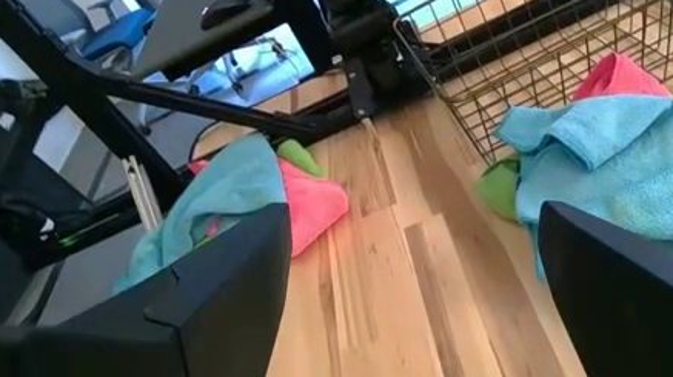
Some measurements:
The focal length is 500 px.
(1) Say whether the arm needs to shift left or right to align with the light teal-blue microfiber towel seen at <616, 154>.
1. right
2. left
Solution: 1. right
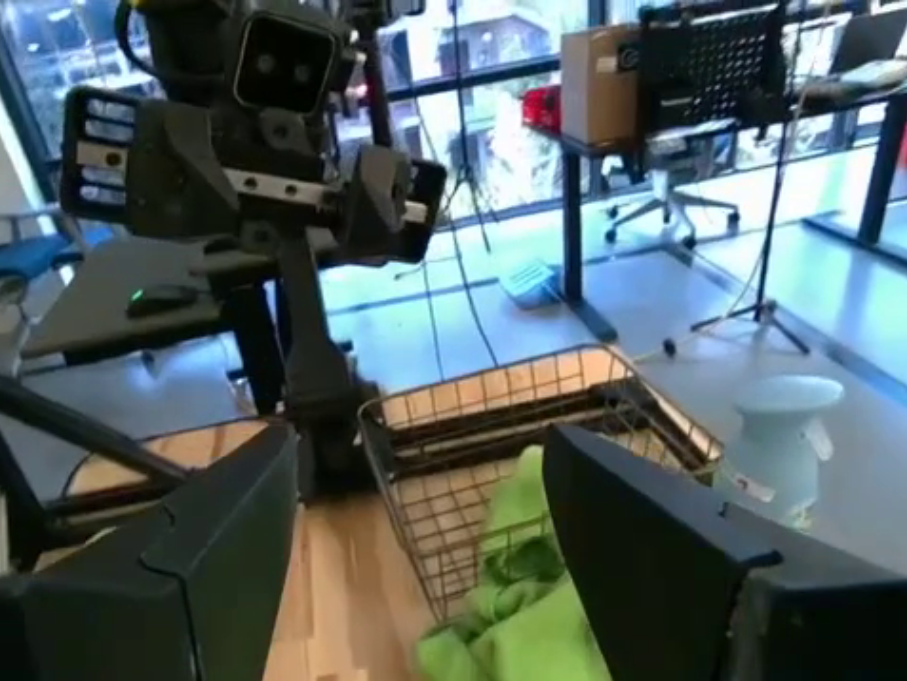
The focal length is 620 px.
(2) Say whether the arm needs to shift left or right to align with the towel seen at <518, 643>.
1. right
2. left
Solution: 1. right
